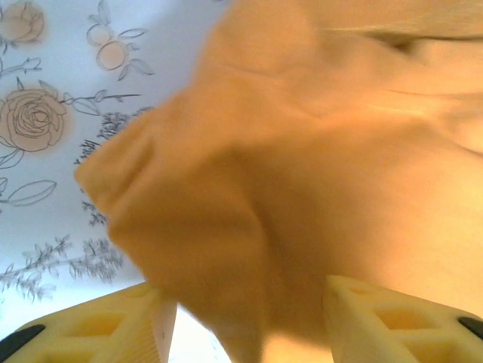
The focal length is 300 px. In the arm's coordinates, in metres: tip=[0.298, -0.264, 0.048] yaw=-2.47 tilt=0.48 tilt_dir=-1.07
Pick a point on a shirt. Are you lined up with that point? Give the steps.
Shirt: pixel (317, 174)
Spot straight below the gripper: (245, 275)
Gap right in the image ≈ 0.031 m
Gap up in the image ≈ 0.038 m
Image right, in the arm's axes = (cos(yaw), sin(yaw)) = (cos(-2.47), sin(-2.47)) = (-0.783, -0.622)
Image up, in the arm's axes = (-sin(yaw), cos(yaw)) = (0.622, -0.783)
Move = gap right × image right + gap up × image up = 0.031 × (-0.783, -0.622) + 0.038 × (0.622, -0.783) = (-0.001, -0.049) m
New position = tip + move = (0.298, -0.264) + (-0.001, -0.049) = (0.297, -0.313) m
Distance to move = √((-0.001)² + (-0.049)²) = 0.049 m
Lined up (within 0.02 m)? 0.049 ≥ 0.02, so no
